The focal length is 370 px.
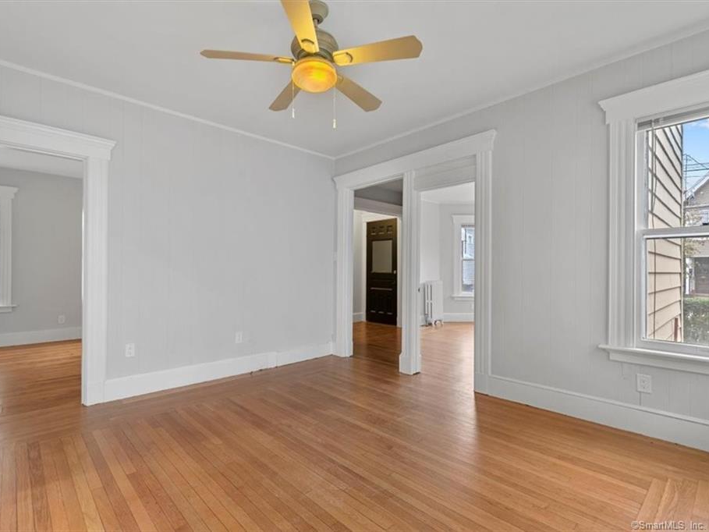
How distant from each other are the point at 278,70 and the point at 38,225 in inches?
214

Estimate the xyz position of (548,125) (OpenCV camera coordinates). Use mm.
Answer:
(1623, -1182, 3212)

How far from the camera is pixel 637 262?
111 inches

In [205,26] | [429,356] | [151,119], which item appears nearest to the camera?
[205,26]

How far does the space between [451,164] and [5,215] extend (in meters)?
6.52

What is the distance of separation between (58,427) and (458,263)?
775 cm

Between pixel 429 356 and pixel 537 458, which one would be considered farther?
pixel 429 356

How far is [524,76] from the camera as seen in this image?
10.2 feet

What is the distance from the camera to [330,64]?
211cm

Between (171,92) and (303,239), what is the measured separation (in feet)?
7.31

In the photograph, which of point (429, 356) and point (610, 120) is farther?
point (429, 356)

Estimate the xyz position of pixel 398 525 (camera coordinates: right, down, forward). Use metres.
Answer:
(0.20, 1.20, 1.74)

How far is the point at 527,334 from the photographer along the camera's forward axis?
3.32 metres

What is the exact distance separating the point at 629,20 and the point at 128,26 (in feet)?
10.5

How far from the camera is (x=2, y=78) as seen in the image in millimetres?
2755

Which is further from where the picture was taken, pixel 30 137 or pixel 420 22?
pixel 30 137

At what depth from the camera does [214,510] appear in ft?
5.93

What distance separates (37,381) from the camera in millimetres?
3770

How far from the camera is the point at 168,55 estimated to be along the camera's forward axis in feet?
8.80

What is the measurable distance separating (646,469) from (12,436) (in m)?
4.12

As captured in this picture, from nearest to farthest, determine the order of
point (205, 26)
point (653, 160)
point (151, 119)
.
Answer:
1. point (205, 26)
2. point (653, 160)
3. point (151, 119)

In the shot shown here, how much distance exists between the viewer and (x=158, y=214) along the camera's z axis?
3563 millimetres

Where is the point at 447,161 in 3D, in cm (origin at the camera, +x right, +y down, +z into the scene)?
(95, -108, 392)
